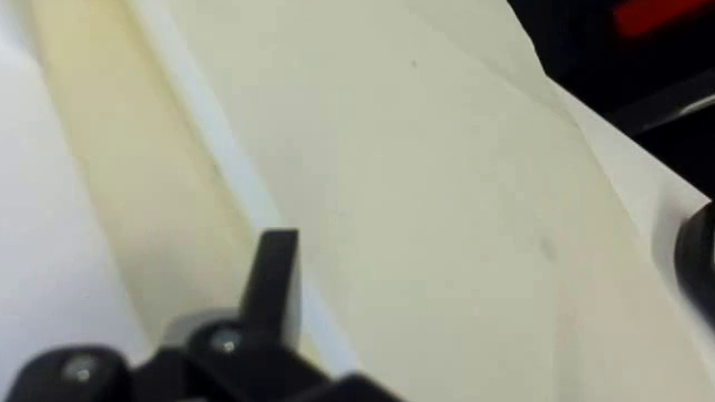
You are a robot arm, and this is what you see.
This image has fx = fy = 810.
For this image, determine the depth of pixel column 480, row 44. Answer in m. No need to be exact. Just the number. 0.26
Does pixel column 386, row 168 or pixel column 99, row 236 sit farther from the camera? pixel column 386, row 168
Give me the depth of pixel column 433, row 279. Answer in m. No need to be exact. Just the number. 0.20
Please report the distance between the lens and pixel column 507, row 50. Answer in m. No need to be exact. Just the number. 0.27
